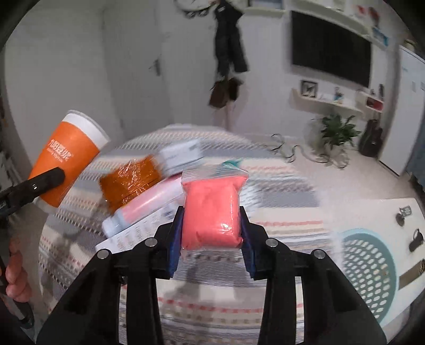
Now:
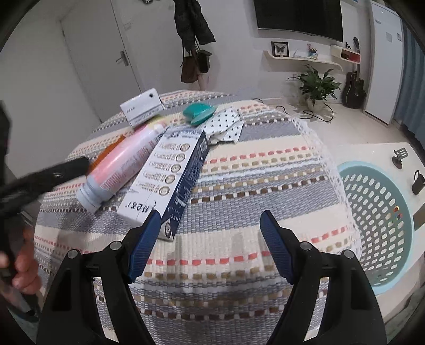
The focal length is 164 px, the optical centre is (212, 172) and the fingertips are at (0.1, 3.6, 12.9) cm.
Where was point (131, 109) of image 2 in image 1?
[172, 157]
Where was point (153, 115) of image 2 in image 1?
[190, 169]
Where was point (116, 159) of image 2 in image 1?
[148, 202]
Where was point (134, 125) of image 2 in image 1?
[171, 174]
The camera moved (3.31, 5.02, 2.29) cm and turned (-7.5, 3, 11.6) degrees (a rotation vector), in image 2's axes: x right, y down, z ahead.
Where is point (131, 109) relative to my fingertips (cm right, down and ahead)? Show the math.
In image 1: (172, 157)
Lens distortion: too large to triangulate
Estimated depth: about 18.5 cm
Right of the camera: about -10.6 cm
Down from the camera: about -8.3 cm
From the fingertips = (right, down, depth) - fingertips = (-10.6, -8.3, 18.5) - (0.1, 3.6, 12.9) = (-10.7, -11.9, 5.6) cm
Would closing now pinch that exact spot? no
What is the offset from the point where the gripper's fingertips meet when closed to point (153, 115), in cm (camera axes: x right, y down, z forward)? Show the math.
In image 1: (190, 169)
Lens distortion: too large to triangulate
Estimated depth: about 20.8 cm
Right of the camera: about -8.2 cm
Down from the camera: about -7.9 cm
From the fingertips = (right, down, depth) - fingertips = (-8.2, -7.9, 20.8) - (0.1, 3.6, 12.9) = (-8.3, -11.5, 7.9) cm
Would closing now pinch that exact spot? no
